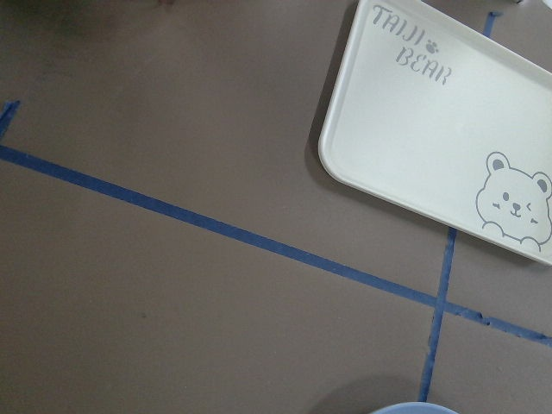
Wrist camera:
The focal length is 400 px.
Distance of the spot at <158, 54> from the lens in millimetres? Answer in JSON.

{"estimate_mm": 338}

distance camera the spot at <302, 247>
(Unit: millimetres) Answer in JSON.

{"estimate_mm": 348}

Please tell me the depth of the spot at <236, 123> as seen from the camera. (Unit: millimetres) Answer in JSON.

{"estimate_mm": 348}

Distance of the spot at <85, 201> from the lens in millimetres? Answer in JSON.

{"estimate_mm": 302}

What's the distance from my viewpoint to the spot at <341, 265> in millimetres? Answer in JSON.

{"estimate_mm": 356}

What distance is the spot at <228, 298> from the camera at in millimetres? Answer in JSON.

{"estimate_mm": 322}

